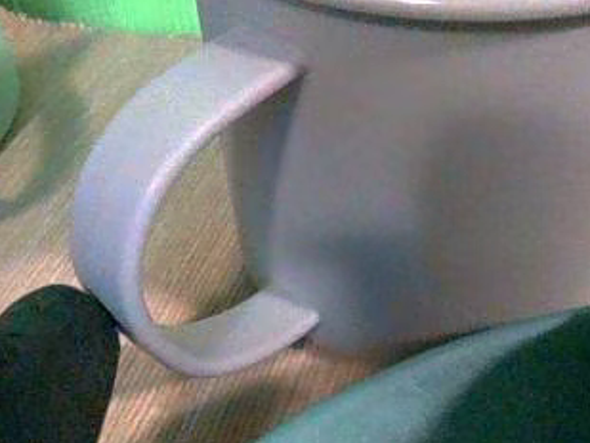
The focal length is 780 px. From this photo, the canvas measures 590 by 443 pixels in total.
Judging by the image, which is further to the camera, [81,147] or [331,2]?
[81,147]

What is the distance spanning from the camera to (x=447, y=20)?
0.084 m

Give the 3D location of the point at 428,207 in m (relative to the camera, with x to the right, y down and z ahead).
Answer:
(0.018, -0.002, 0.104)

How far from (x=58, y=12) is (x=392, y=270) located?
0.511 ft

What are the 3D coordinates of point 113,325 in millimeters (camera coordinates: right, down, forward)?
(-23, 13, 97)

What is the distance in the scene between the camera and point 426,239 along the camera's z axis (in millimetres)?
109

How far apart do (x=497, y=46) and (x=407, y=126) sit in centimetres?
1.5

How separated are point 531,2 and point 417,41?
0.013 m

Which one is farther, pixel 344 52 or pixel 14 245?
pixel 14 245

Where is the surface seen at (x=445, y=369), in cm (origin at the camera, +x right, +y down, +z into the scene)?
(2.0, 2.0, 10.2)

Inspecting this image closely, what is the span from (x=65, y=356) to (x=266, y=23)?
45mm

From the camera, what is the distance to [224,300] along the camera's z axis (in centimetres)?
15.4

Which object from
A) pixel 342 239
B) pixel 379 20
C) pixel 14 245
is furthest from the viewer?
pixel 14 245

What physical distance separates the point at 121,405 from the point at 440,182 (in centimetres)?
7.4

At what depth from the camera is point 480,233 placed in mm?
107

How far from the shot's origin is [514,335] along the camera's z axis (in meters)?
0.104

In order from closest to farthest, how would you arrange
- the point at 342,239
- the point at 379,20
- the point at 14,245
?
the point at 379,20 < the point at 342,239 < the point at 14,245

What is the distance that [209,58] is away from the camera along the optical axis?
9.8 cm

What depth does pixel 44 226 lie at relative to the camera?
0.173 m

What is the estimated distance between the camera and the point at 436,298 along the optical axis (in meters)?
0.118

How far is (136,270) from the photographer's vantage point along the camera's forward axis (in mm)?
91

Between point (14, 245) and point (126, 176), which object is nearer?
point (126, 176)

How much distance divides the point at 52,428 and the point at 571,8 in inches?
2.74
